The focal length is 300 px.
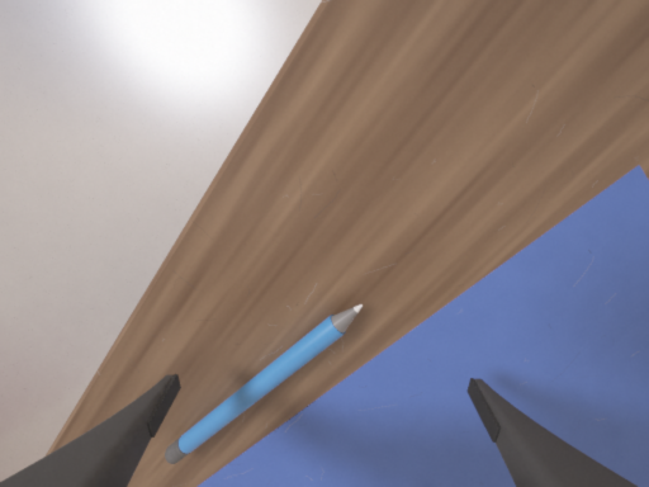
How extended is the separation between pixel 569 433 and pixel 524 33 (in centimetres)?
17.6

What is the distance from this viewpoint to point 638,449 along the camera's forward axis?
151mm

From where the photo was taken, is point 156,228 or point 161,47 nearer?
point 161,47

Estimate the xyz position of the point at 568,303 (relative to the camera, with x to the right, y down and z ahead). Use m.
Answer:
(0.096, 0.024, 0.118)

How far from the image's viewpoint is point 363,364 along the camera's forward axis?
5.16 inches

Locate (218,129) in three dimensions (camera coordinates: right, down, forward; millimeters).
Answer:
(-233, -250, 661)

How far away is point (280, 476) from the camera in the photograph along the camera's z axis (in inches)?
6.35

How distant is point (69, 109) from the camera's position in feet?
2.12

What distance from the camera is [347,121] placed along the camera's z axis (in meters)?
0.09

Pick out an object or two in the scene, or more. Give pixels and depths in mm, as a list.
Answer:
- pen (263,383): 125 mm

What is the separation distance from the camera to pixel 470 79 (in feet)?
0.29

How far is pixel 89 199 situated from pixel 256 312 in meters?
0.82

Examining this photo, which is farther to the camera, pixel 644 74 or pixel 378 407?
pixel 378 407

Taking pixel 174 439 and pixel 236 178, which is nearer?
pixel 236 178

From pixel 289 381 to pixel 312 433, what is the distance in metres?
0.04

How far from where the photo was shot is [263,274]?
11.4cm

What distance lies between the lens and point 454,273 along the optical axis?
0.11m

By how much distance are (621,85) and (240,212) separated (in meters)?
0.12
